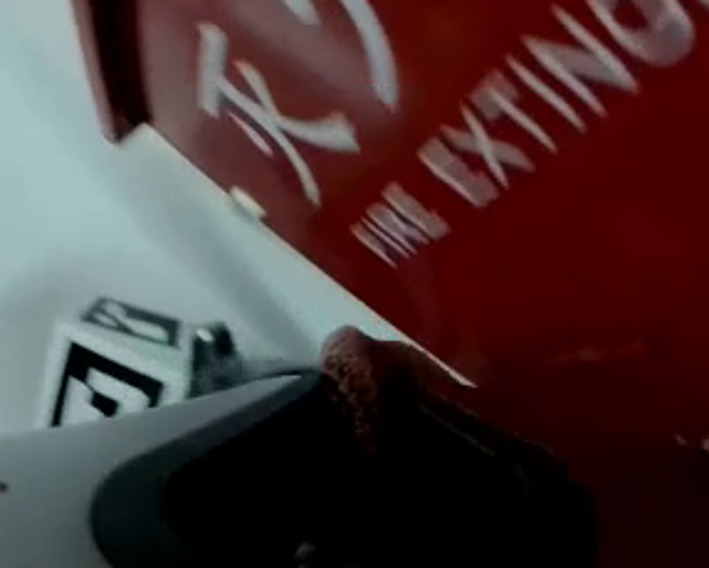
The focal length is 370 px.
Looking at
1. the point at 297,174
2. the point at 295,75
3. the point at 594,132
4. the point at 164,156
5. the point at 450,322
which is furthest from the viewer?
the point at 164,156

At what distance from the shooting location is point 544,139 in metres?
0.07

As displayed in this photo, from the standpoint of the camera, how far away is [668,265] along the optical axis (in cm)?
8.0

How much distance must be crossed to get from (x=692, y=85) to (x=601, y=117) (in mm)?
18

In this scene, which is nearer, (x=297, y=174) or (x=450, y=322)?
(x=297, y=174)

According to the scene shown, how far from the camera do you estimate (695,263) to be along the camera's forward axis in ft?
0.24

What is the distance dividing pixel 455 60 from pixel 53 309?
18.16 inches

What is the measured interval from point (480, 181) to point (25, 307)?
47.1 cm

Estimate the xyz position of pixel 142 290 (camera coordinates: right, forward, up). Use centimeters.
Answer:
(-23.7, 39.4, -1.5)

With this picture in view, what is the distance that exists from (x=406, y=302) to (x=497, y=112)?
105mm

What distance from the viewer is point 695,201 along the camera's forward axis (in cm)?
6.3

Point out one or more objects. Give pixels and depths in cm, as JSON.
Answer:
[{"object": "dark red cloth", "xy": [356, 374], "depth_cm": 11.1}]

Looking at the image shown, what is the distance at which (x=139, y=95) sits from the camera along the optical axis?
14.9 centimetres

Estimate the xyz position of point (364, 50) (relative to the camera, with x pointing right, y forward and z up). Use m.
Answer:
(0.002, 0.075, 0.054)

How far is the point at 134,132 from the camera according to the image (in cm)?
17.8

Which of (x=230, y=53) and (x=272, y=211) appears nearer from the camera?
(x=230, y=53)

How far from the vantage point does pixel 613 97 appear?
56 millimetres

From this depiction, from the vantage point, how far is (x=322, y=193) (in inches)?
5.22
